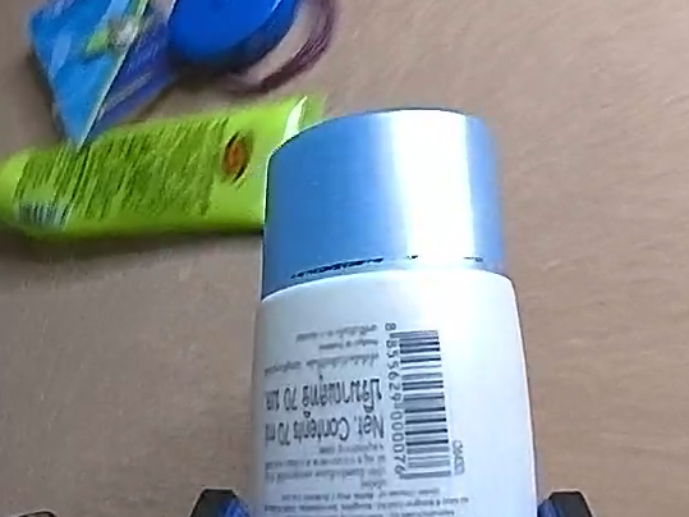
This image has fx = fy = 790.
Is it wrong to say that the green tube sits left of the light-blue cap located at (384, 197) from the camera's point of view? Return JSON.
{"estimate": "no"}
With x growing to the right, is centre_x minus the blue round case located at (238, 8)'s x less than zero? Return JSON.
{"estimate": "no"}
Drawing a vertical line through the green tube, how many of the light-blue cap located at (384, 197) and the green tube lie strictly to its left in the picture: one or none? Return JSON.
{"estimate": "none"}
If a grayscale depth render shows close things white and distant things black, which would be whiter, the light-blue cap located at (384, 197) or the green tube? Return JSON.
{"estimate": "the light-blue cap"}
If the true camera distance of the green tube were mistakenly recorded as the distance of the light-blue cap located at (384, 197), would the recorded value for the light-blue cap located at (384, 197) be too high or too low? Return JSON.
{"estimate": "too high"}
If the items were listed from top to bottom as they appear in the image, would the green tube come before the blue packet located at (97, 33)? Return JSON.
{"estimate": "no"}
